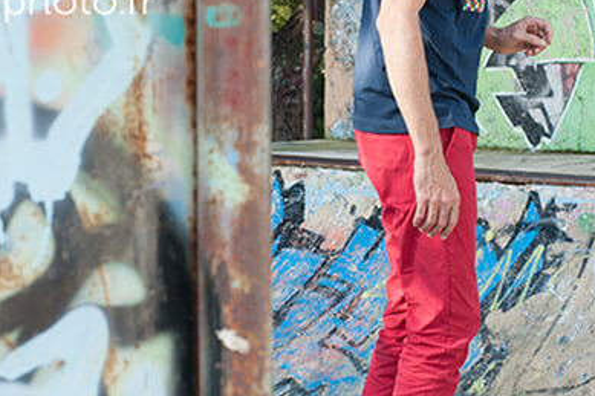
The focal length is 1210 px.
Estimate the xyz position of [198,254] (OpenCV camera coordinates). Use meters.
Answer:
(-0.17, 0.10, 2.07)

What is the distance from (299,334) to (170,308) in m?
3.73

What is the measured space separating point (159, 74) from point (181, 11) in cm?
11

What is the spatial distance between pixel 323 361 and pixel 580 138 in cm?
377

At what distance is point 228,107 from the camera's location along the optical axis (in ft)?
6.70

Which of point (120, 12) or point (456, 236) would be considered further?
point (456, 236)

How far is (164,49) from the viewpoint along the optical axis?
2.03m

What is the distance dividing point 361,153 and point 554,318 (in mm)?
2063

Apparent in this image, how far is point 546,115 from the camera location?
8.68 metres

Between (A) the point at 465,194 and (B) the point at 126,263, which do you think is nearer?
(B) the point at 126,263

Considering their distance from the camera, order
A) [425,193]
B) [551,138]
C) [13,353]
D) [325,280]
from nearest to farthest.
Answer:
1. [13,353]
2. [425,193]
3. [325,280]
4. [551,138]

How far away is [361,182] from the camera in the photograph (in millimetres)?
6500

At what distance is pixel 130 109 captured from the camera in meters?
2.01

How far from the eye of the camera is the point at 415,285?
3.20 metres

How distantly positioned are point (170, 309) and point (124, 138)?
0.30 meters

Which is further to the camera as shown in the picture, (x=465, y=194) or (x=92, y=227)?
(x=465, y=194)

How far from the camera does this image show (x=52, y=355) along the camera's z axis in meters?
1.96

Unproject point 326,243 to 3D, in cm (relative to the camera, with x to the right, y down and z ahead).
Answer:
(15, 24, 636)

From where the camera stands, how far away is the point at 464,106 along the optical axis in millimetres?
3286

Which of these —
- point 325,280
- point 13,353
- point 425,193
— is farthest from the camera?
point 325,280

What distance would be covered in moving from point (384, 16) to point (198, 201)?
117 centimetres

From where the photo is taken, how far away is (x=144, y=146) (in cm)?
202

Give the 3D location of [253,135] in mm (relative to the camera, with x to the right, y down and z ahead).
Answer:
(-75, -107, 2060)
